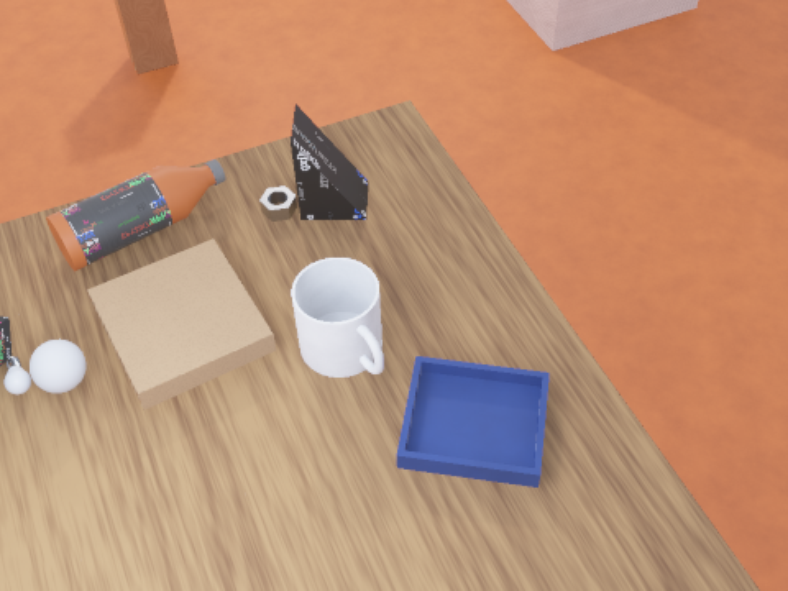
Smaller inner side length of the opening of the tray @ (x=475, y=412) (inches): 4.3in
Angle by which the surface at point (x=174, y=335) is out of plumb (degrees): 90 degrees
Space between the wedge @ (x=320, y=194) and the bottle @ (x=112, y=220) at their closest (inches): 3.7in
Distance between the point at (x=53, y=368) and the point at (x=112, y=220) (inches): 8.0in
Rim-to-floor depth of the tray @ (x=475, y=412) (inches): 0.7in
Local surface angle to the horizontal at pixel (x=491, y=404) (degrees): 0 degrees
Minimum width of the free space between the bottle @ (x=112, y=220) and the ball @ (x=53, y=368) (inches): 4.5in
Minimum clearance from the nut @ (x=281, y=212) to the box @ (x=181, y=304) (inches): 3.2in
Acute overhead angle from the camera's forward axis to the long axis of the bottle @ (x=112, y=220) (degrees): 56 degrees
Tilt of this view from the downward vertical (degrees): 40 degrees
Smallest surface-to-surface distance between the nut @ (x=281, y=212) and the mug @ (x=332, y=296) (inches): 6.3in
